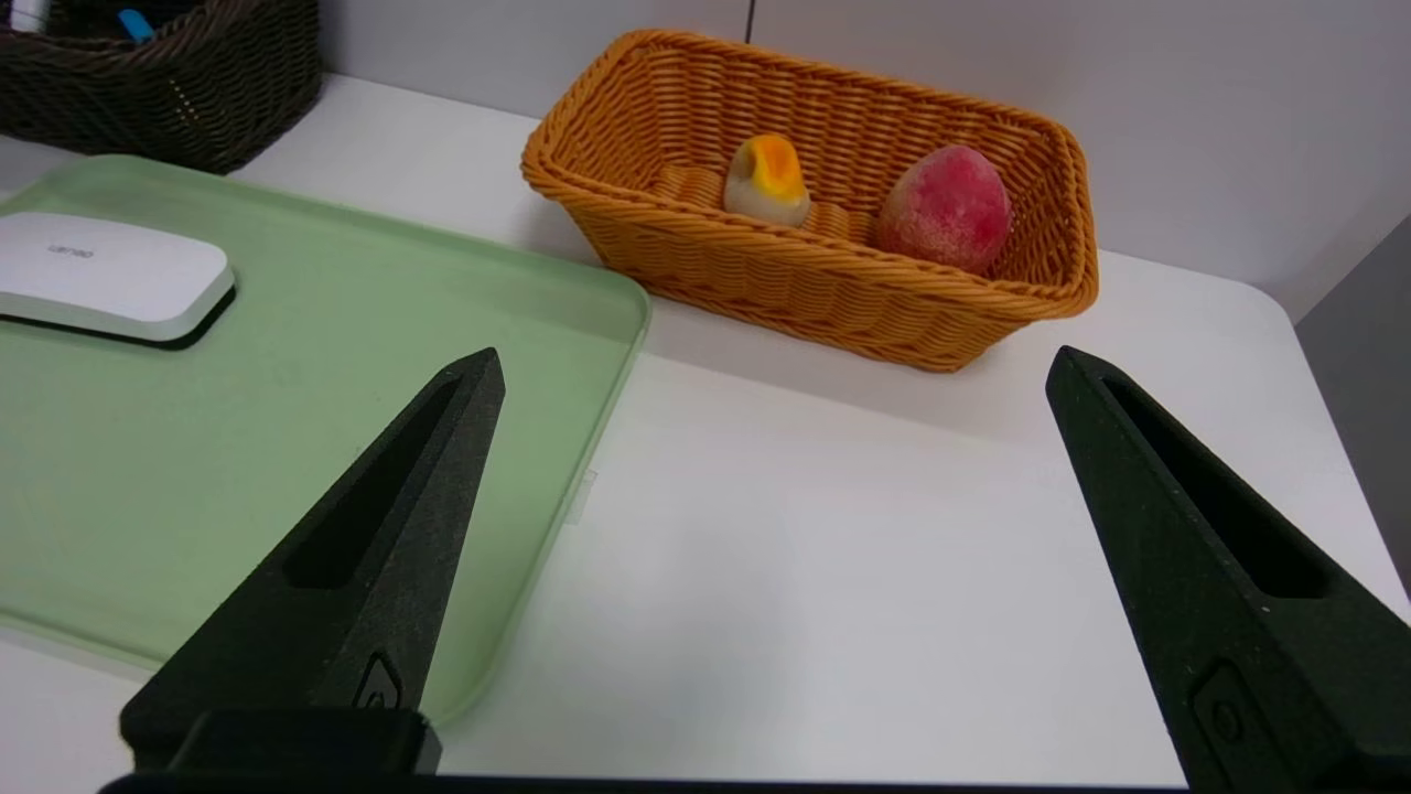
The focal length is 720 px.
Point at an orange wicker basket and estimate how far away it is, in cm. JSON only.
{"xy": [684, 92], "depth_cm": 48.1}
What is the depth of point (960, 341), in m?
0.379
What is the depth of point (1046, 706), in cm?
29.4
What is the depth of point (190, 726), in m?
0.055
